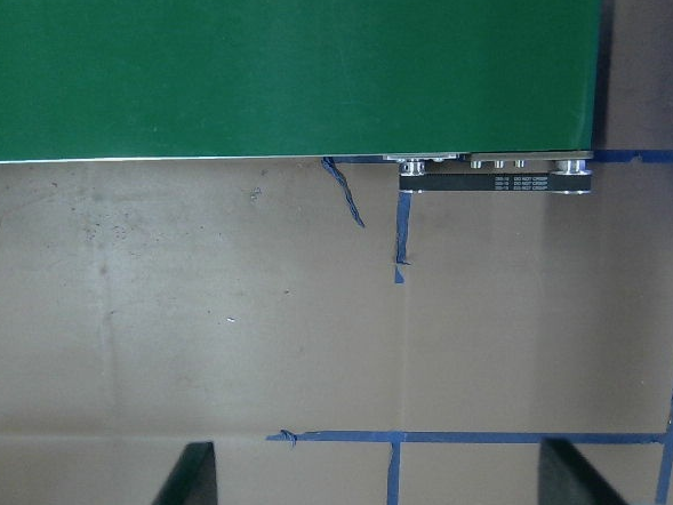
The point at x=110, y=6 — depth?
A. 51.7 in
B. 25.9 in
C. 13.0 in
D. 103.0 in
C
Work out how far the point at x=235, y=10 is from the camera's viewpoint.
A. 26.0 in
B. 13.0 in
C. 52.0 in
B
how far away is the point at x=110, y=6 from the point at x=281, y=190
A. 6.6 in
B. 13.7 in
A
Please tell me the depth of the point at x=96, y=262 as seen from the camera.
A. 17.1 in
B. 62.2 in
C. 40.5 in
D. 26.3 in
A
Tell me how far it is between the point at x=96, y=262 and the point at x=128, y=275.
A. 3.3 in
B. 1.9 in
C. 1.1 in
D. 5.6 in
C
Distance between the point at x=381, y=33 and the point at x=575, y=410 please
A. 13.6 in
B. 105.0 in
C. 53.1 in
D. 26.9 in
A
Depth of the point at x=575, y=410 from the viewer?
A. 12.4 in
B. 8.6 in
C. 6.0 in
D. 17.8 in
D
